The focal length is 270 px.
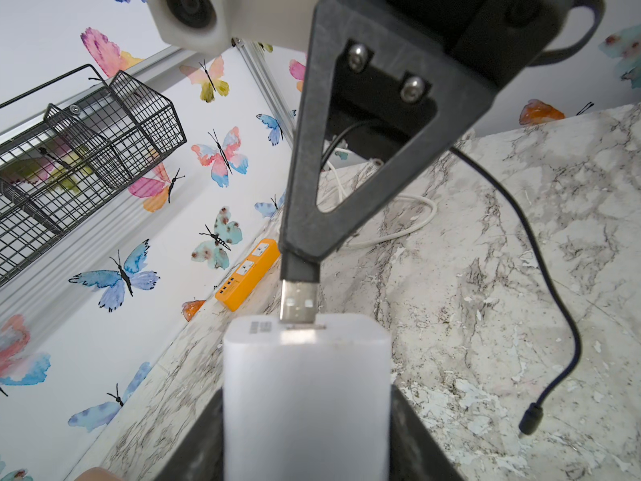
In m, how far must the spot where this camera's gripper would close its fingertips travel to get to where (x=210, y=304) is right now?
0.514

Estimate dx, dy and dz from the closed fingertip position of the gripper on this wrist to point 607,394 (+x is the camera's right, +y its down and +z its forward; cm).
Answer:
(22.6, 5.8, 12.8)

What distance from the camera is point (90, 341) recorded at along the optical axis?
17.82 inches

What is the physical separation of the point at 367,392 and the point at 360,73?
0.276 feet

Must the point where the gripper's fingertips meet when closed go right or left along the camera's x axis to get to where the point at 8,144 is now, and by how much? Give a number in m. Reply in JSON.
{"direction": "left", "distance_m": 0.442}

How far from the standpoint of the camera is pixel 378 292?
0.382 meters

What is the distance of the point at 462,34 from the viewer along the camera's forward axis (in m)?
0.080

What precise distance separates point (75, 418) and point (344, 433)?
61.7cm

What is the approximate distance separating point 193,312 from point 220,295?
0.457 feet

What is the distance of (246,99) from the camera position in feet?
2.344

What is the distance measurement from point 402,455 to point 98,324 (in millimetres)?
591

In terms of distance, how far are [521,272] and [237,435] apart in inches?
13.84

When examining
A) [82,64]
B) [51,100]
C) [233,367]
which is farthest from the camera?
[82,64]

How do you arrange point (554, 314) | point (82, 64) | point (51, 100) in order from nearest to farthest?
point (554, 314) → point (51, 100) → point (82, 64)

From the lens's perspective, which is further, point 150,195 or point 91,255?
point 150,195

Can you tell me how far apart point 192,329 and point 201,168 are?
34.2 centimetres

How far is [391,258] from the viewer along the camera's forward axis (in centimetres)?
41.6

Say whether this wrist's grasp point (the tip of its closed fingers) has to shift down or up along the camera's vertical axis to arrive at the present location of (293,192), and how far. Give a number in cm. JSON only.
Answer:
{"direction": "up", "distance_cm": 6.5}

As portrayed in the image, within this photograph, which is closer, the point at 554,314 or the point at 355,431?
the point at 355,431

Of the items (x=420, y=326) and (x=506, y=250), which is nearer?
(x=420, y=326)

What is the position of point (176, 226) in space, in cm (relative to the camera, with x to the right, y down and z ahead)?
(-32.0, -2.9, 57.5)

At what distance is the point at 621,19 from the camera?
436 millimetres

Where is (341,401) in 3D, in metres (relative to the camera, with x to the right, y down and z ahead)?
(0.005, 0.039, 0.070)

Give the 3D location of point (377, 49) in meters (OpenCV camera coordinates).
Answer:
(0.016, -0.050, 0.078)

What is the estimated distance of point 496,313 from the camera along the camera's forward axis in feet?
0.977

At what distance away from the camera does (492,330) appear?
0.288 m

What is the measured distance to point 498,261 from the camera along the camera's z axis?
0.341m
